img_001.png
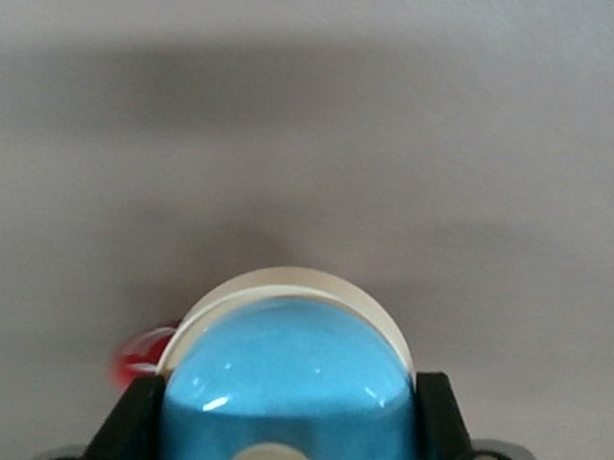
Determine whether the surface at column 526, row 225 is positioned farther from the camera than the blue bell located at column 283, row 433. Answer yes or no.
yes
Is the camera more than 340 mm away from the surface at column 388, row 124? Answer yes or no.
no
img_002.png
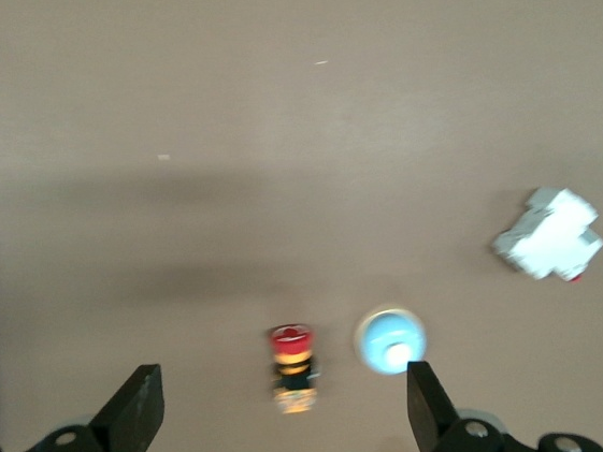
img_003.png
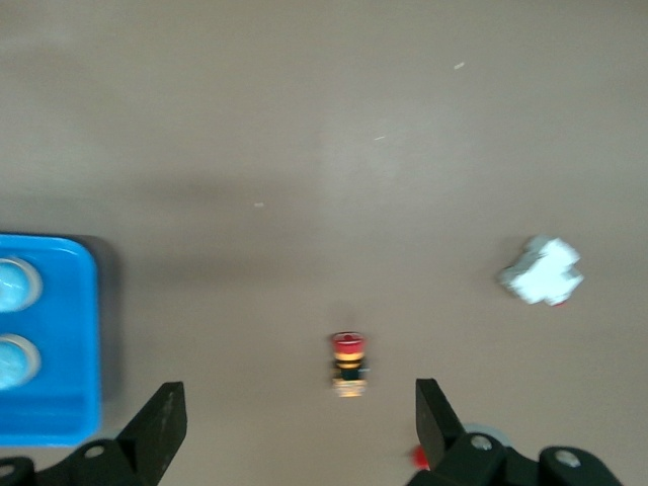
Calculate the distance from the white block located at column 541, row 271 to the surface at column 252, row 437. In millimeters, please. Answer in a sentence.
The vector from the white block located at column 541, row 271 to the surface at column 252, row 437 has a length of 440 mm.
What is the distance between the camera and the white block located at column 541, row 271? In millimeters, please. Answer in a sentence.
The white block located at column 541, row 271 has a depth from the camera of 484 mm.
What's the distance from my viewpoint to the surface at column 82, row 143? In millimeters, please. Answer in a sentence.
The estimated depth of the surface at column 82, row 143 from the camera is 455 mm.
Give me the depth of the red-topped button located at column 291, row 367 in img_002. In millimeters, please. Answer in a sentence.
The depth at the red-topped button located at column 291, row 367 in img_002 is 391 mm.
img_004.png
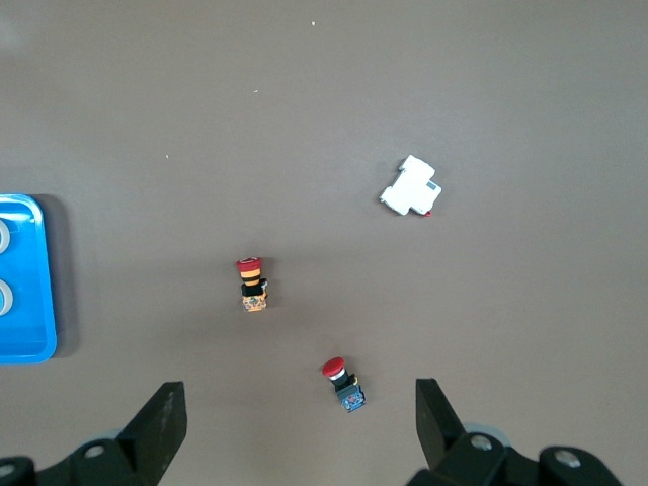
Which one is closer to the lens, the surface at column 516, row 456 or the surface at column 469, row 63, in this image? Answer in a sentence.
Between the surface at column 516, row 456 and the surface at column 469, row 63, the one more in the foreground is the surface at column 516, row 456.
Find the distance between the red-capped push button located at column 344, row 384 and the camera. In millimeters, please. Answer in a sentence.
Along the camera's viewing axis, the red-capped push button located at column 344, row 384 is 604 mm out.
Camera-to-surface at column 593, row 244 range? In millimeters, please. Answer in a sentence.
Seen from the camera, the surface at column 593, row 244 lies at a depth of 587 mm.
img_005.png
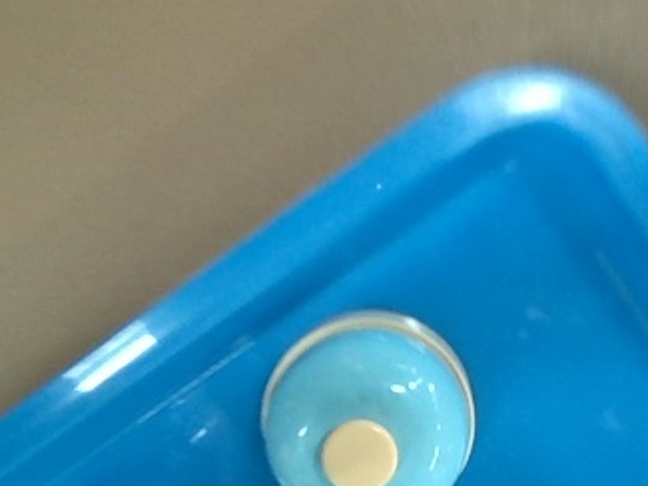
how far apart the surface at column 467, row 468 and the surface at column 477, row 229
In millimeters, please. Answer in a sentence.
From the surface at column 467, row 468 to the surface at column 477, row 229 it is 76 mm.
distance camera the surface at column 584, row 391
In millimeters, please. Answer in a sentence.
The surface at column 584, row 391 lies at roughly 232 mm from the camera.
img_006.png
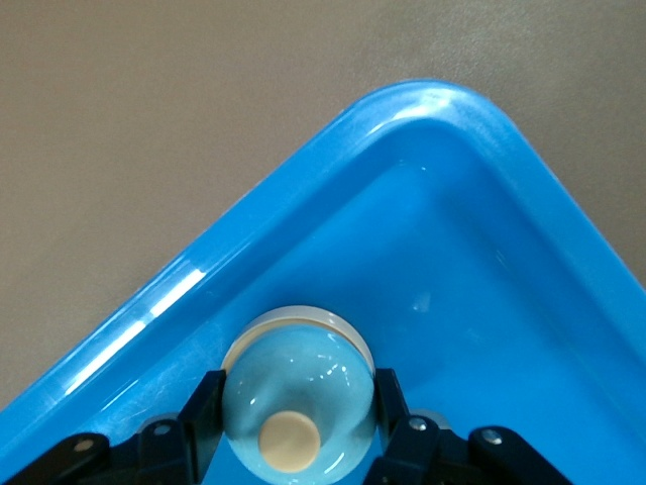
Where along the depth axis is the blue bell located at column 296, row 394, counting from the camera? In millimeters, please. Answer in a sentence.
The blue bell located at column 296, row 394 lies at roughly 127 mm from the camera.
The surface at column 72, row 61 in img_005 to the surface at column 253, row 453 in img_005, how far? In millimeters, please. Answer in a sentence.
As the crow flies, the surface at column 72, row 61 in img_005 to the surface at column 253, row 453 in img_005 is 134 mm.
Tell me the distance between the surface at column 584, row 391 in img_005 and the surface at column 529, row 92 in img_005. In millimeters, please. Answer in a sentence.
In the real scene, the surface at column 584, row 391 in img_005 and the surface at column 529, row 92 in img_005 are separated by 96 mm, point to point.
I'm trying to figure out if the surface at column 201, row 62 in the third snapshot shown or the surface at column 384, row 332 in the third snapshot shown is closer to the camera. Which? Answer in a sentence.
Between the surface at column 201, row 62 in the third snapshot shown and the surface at column 384, row 332 in the third snapshot shown, the lens is nearest to the surface at column 201, row 62 in the third snapshot shown.
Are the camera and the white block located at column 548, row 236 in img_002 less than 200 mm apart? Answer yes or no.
no
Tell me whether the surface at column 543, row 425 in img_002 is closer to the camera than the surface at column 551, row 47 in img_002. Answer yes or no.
no
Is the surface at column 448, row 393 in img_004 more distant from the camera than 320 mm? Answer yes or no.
yes
